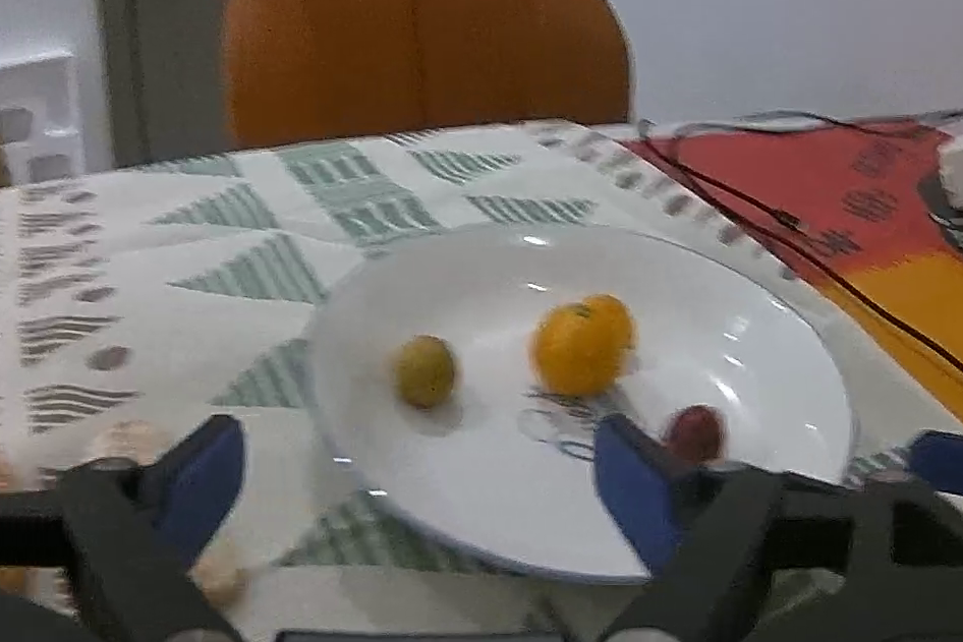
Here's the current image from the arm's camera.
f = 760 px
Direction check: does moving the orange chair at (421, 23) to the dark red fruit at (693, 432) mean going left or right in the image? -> Right
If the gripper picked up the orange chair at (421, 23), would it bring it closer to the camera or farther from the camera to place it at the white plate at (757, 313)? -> Closer
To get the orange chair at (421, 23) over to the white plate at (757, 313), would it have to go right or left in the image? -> Right
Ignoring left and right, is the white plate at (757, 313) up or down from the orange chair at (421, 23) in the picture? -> Down
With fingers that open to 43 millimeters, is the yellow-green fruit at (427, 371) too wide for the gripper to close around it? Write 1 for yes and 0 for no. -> 0
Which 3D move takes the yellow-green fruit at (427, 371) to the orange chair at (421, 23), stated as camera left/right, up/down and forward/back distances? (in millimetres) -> Left by 3 millimeters, up by 291 millimeters, forward by 520 millimeters
